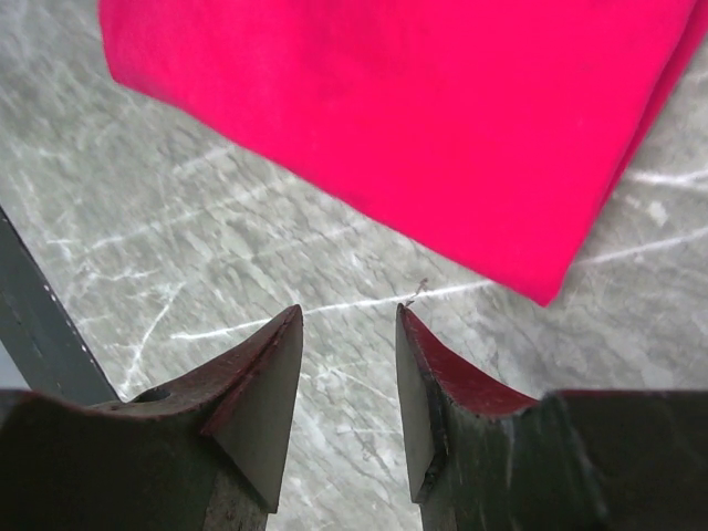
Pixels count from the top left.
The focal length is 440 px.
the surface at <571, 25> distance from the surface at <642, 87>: 0.032 meters
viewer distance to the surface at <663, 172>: 0.159 meters
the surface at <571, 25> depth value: 0.149 meters
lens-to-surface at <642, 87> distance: 0.141 meters
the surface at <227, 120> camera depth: 0.210 meters
